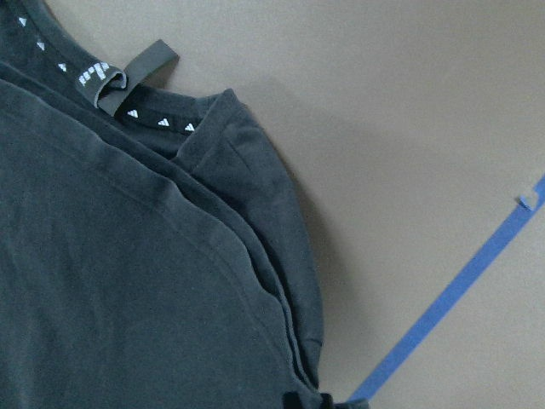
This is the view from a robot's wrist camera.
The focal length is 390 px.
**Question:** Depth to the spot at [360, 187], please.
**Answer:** 0.233 m

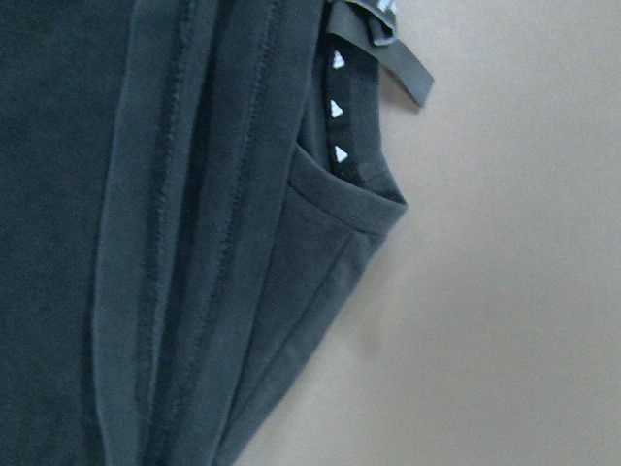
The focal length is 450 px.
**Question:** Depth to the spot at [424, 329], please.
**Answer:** 0.210 m

